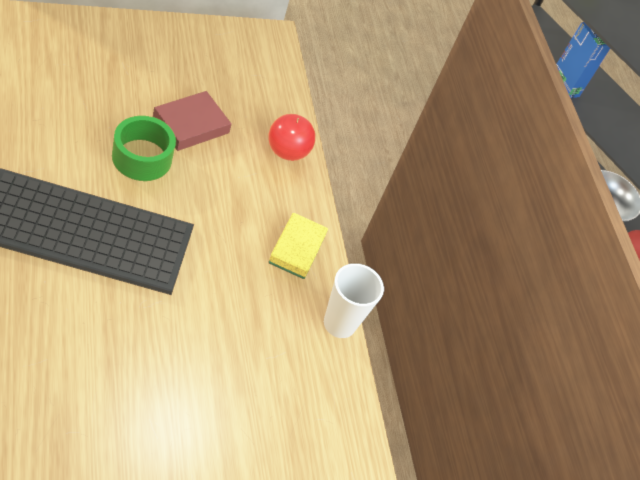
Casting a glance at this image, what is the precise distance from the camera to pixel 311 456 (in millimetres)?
1326

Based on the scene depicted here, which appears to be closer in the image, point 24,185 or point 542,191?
point 24,185

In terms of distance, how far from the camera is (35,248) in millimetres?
1396

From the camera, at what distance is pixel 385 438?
1370 mm

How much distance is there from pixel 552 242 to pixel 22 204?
0.843 metres

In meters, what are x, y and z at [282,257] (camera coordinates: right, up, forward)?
(-0.057, -0.027, 1.480)

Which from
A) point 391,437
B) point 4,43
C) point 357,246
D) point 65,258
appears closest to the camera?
point 65,258

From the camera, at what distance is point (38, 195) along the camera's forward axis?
144.7cm

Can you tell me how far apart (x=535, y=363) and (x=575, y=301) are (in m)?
0.168

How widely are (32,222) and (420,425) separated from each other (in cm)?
105.7

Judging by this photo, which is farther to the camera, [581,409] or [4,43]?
[4,43]

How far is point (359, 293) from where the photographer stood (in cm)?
143.9

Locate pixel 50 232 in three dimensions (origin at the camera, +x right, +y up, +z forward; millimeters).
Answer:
(-391, 11, 1414)

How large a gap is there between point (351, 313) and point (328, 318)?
60mm

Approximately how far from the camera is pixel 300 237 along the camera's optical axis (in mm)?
1511

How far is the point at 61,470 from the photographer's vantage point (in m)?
1.231

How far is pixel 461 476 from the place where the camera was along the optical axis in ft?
6.372
